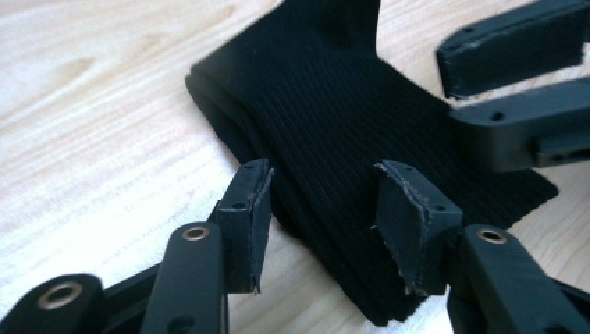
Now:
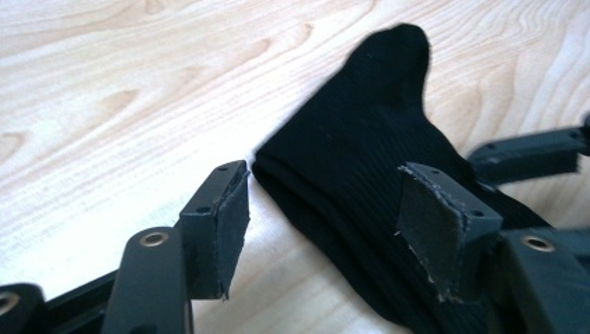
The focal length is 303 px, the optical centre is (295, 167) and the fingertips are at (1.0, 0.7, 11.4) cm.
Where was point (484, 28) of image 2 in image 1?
out of view
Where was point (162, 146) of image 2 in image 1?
[117, 111]
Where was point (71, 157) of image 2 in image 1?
[21, 124]
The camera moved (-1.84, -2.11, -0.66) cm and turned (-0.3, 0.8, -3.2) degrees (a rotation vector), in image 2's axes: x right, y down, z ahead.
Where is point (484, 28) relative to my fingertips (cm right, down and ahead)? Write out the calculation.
In image 1: out of view, so can't triangulate
Estimated depth ≈ 23.2 cm
Right of the camera ≈ 14.7 cm
Down from the camera ≈ -10.8 cm
Offset = (right, down, depth) − fingertips = (14.7, -10.8, 23.2) − (1.0, 0.7, 11.4) = (13.7, -11.5, 11.8) cm
Would the fingertips close on that exact spot? no
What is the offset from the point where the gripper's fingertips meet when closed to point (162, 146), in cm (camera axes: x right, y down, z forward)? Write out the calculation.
In image 1: (117, 111)
Lens distortion: small
With the camera's turn undone = (117, 111) rotated by (0.3, -0.8, 3.2) degrees = (115, 99)
Shift in x = 115 − 162 = -47 px
Pixels from centre = 115 − 295 = -180 px
Depth = (focal length × move right − pixels from centre × move ahead) ÷ shift = (303 × (-1.84) − (-180) × (-0.66)) ÷ (-47) = (-557.52 − 118.8) ÷ (-47) = -676.32 ÷ (-47) = 14.4 cm
Right of the camera = (x − centre x) × depth ÷ focal length = (162 − 295) × 14.4 ÷ 303 = -6.3 cm
Down from the camera = (y − centre y) × depth ÷ focal length = (146 − 167) × 14.4 ÷ 303 = -1.0 cm
Offset = (right, down, depth) − fingertips = (-6.3, -1.0, 14.4) − (1.0, 0.7, 11.4) = (-7.3, -1.7, 3.0) cm
Would the fingertips close on that exact spot? no
